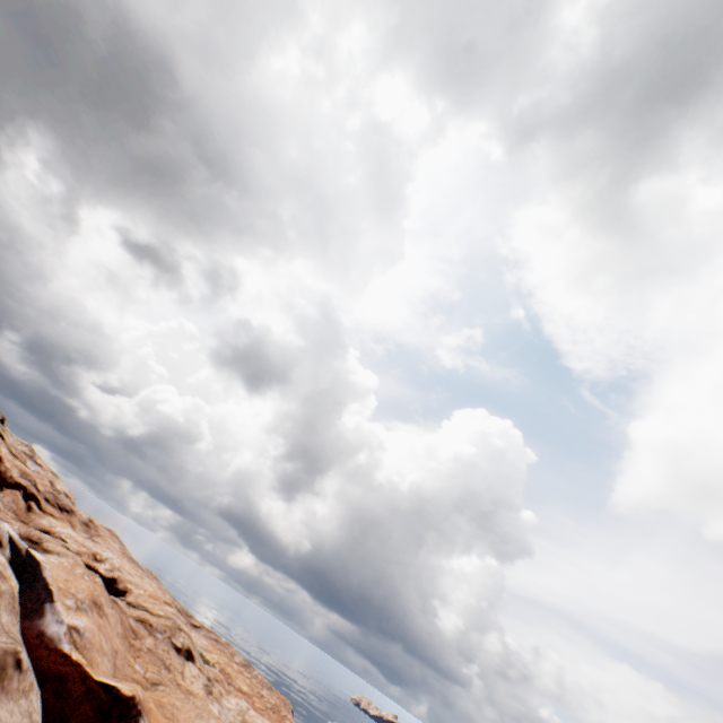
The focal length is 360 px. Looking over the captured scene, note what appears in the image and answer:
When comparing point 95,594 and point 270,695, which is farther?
point 270,695

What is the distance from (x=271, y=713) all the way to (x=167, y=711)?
95.6 ft

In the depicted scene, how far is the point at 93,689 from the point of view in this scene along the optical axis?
19.2 metres

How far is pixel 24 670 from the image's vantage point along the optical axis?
15.6 m

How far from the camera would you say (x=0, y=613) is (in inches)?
669

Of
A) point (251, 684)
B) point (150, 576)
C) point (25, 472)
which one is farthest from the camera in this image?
point (150, 576)

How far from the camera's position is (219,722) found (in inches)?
1030

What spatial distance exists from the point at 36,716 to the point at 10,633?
3.76 metres

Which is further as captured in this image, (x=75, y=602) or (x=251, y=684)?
(x=251, y=684)

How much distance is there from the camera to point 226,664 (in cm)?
4741

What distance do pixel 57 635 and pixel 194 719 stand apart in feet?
39.1

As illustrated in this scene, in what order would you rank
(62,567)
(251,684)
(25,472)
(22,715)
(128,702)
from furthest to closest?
(251,684) > (25,472) > (62,567) > (128,702) > (22,715)

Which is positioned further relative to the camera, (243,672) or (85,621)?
(243,672)

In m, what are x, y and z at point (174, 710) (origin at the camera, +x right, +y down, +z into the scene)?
(-12.47, 23.24, 24.11)

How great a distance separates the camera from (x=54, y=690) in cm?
1912

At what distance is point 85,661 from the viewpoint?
65.1ft

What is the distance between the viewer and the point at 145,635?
2902 cm

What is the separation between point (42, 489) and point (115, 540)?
13.0 m

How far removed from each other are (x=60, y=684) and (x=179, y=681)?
12210 mm

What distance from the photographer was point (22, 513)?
3838 cm

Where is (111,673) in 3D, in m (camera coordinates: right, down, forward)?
(-15.75, 19.66, 22.75)

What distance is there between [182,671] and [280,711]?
2548 centimetres

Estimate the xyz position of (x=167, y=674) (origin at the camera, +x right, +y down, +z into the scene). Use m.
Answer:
(-14.92, 24.15, 27.84)
